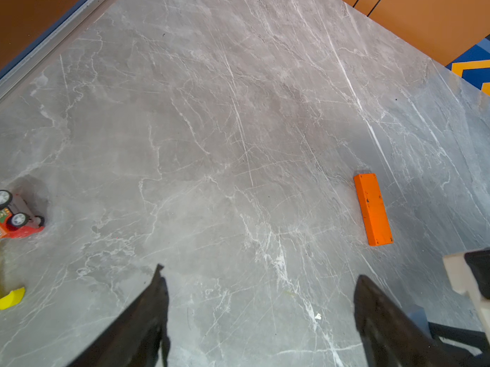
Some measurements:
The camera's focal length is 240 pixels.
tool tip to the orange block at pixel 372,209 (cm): 27
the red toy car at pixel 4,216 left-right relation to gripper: left
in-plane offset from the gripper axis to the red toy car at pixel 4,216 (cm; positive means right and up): [-22, -4]
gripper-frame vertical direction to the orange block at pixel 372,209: down
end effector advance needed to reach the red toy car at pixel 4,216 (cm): 9
